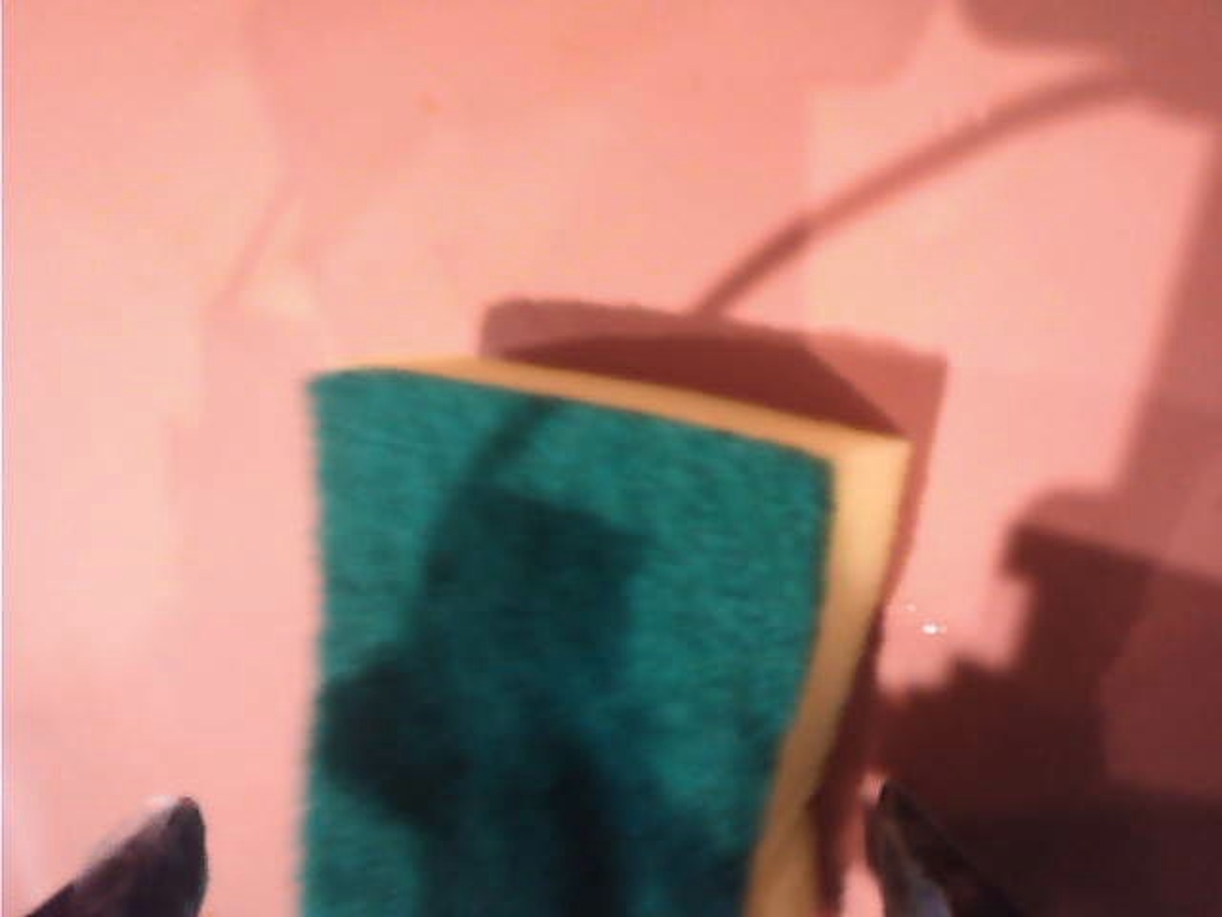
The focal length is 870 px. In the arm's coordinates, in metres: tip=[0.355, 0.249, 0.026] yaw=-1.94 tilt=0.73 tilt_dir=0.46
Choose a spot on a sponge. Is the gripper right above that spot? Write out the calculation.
Sponge: at (592, 577)
Spot straight below the gripper: (574, 773)
Offset right in the picture: about 0.003 m
Offset up in the picture: about 0.024 m
Picture right, in the arm's axes = (cos(yaw), sin(yaw)) = (cos(-1.94), sin(-1.94)) = (-0.361, -0.933)
Picture up, in the arm's axes = (-sin(yaw), cos(yaw)) = (0.933, -0.361)
Move = offset right * picture right + offset up * picture up = 0.003 * (-0.361, -0.933) + 0.024 * (0.933, -0.361) = (0.021, -0.011) m
New position = tip + move = (0.355, 0.249) + (0.021, -0.011) = (0.376, 0.238) m
Length of the move = sqrt(0.021^2 + (-0.011)^2) = 0.024 m
Lined up (within 0.02 m)? 0.024 >= 0.02, so no
